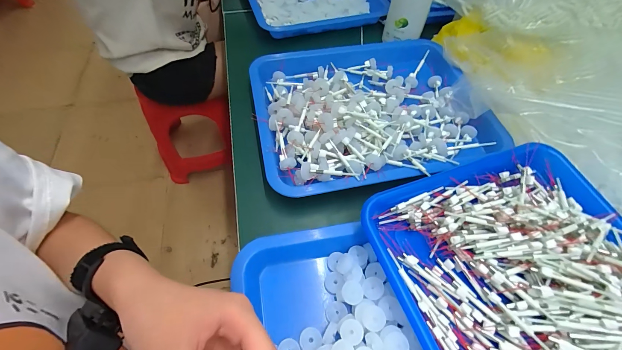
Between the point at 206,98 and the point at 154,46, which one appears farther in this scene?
the point at 206,98

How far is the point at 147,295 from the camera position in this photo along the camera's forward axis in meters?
0.194

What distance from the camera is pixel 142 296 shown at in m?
0.194

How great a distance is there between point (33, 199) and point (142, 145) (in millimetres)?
1239

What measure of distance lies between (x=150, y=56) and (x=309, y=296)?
71.3cm

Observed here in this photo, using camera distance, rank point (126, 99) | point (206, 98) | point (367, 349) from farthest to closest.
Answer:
point (126, 99) > point (206, 98) > point (367, 349)

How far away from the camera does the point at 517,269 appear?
0.849ft

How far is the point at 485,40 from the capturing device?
1.386 feet

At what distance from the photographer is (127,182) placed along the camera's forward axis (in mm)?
1279

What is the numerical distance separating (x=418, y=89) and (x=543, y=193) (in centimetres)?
24.1

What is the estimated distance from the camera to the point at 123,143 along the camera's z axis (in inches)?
53.58

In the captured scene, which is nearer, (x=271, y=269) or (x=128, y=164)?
(x=271, y=269)

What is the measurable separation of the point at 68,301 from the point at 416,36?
618 millimetres

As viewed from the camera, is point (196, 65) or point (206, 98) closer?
point (196, 65)

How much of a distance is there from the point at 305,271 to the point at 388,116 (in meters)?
0.242

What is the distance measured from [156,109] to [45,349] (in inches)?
32.86

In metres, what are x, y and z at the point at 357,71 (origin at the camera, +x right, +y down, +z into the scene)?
(0.079, -0.177, 0.483)

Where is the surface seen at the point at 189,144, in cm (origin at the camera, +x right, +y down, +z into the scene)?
(-58.6, -14.7, 135.7)

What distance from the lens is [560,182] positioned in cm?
31.1

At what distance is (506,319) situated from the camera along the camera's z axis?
0.245 m

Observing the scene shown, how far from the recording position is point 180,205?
4.085 feet

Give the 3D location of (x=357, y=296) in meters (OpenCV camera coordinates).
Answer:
(0.045, 0.118, 0.274)

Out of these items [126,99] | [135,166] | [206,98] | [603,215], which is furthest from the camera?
[126,99]
